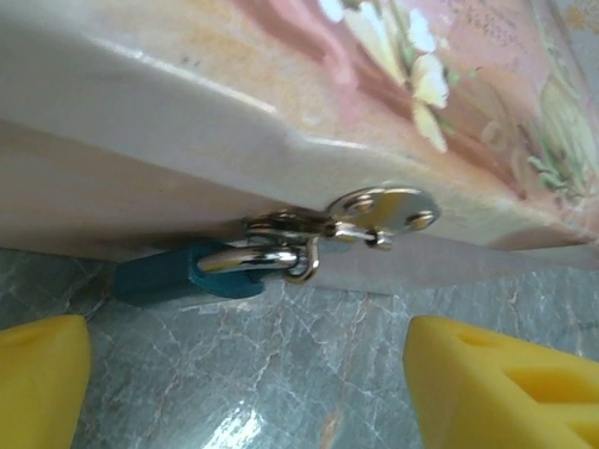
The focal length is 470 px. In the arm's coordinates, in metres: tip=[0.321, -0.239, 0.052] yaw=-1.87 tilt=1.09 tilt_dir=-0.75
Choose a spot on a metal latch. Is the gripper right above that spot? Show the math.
Metal latch: at (372, 216)
Spot straight below the gripper: (150, 352)
Offset right in the picture ≈ -0.003 m
Offset up in the picture ≈ 0.015 m
Picture right, in the arm's axes = (cos(yaw), sin(yaw)) = (cos(-1.87), sin(-1.87)) = (-0.295, -0.956)
Picture up, in the arm's axes = (-sin(yaw), cos(yaw)) = (0.956, -0.295)
Move = offset right · picture right + offset up · picture up = -0.003 · (-0.295, -0.956) + 0.015 · (0.956, -0.295) = (0.015, -0.002) m
New position = tip + move = (0.321, -0.239) + (0.015, -0.002) = (0.336, -0.241) m
Distance to move = √(0.015² + (-0.002)²) = 0.015 m
Lined up (within 0.02 m)? 0.015 < 0.02, so yes
